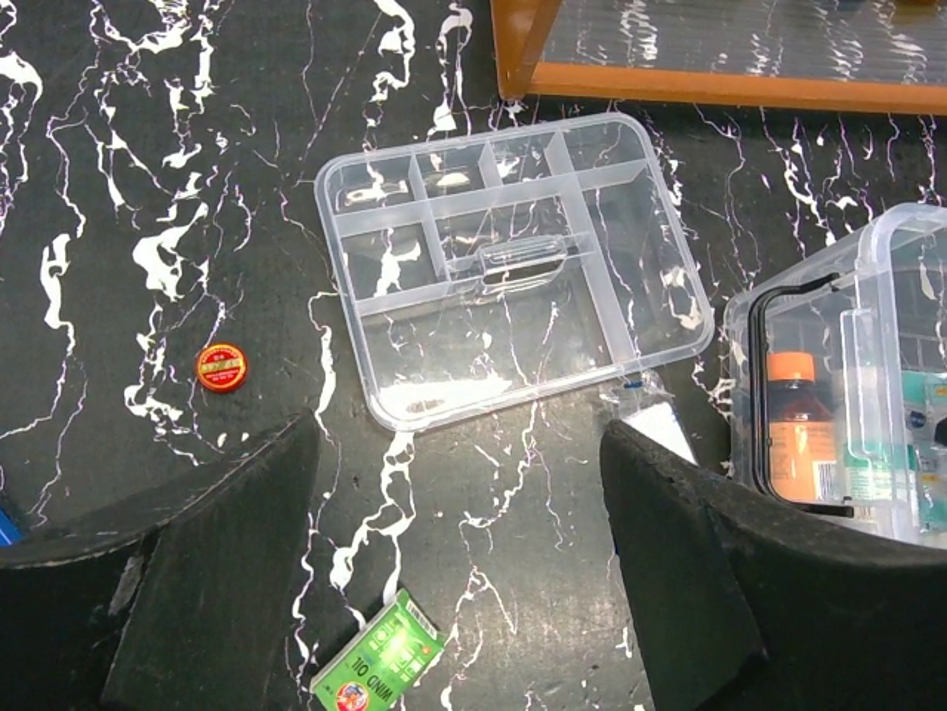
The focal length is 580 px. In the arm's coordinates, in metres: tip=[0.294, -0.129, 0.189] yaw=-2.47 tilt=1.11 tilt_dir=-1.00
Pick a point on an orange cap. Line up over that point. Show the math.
Orange cap: pixel (790, 363)
Spot straight below the gripper: (403, 466)
Gap right in the picture: about 0.208 m
Gap up in the picture: about 0.054 m
Picture right, in the arm's axes = (cos(yaw), sin(yaw)) = (cos(-2.47), sin(-2.47)) = (-0.783, -0.622)
Picture up, in the arm's axes = (-sin(yaw), cos(yaw)) = (0.622, -0.783)
Move = gap right * picture right + gap up * picture up = 0.208 * (-0.783, -0.622) + 0.054 * (0.622, -0.783) = (-0.129, -0.172) m
New position = tip + move = (0.294, -0.129) + (-0.129, -0.172) = (0.165, -0.301) m
Distance to move = sqrt((-0.129)^2 + (-0.172)^2) = 0.215 m
Lined up before moving (within 0.02 m)? 0.215 >= 0.02, so no
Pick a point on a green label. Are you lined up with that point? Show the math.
Green label: pixel (376, 667)
Spot straight below the gripper: (403, 466)
Gap right in the picture: about -0.012 m
Gap up in the picture: about -0.095 m
Picture right, in the arm's axes = (cos(yaw), sin(yaw)) = (cos(-2.47), sin(-2.47)) = (-0.783, -0.622)
Picture up, in the arm's axes = (-sin(yaw), cos(yaw)) = (0.622, -0.783)
Move = gap right * picture right + gap up * picture up = -0.012 * (-0.783, -0.622) + (-0.095) * (0.622, -0.783) = (-0.050, 0.082) m
New position = tip + move = (0.294, -0.129) + (-0.050, 0.082) = (0.244, -0.047) m
Distance to move = sqrt((-0.050)^2 + 0.082^2) = 0.096 m
Lined up (within 0.02 m)? 0.096 >= 0.02, so no
